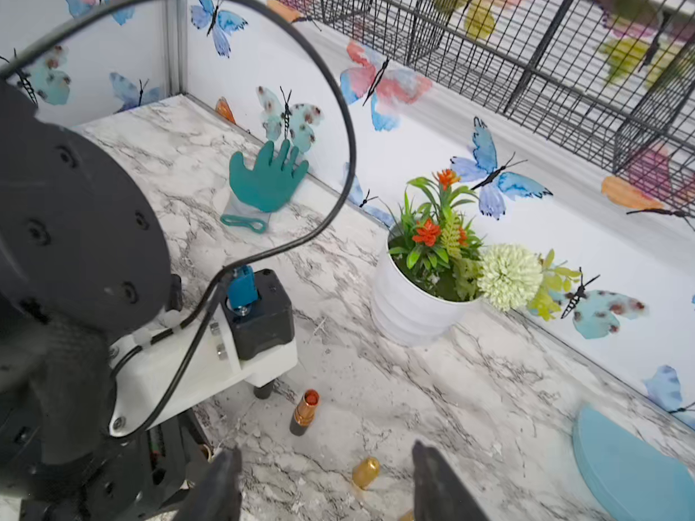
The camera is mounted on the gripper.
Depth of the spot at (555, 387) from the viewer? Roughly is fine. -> 0.53m.
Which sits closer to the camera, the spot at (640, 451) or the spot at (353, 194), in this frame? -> The spot at (640, 451).
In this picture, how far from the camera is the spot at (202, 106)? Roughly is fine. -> 0.75m.
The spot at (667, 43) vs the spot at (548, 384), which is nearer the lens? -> The spot at (667, 43).
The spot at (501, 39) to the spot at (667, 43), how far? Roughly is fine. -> 0.16m.
